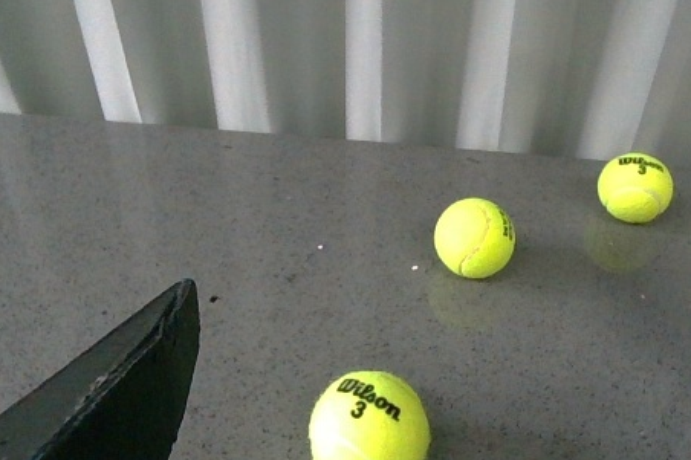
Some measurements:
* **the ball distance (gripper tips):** 9.9 inches
